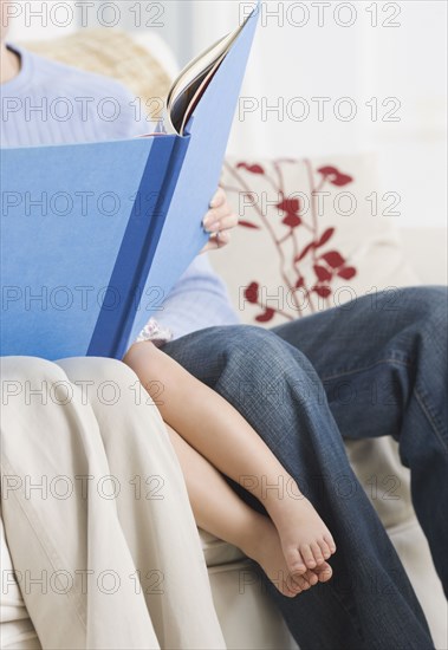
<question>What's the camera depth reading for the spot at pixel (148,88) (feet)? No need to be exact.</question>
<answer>Roughly 11 ft</answer>
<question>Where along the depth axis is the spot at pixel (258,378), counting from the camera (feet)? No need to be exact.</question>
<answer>Roughly 8 ft</answer>
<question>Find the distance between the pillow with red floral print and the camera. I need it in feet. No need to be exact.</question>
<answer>Roughly 11 ft</answer>
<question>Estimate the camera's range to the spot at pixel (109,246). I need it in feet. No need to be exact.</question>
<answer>Roughly 8 ft</answer>
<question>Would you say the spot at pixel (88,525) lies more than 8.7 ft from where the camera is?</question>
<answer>No</answer>
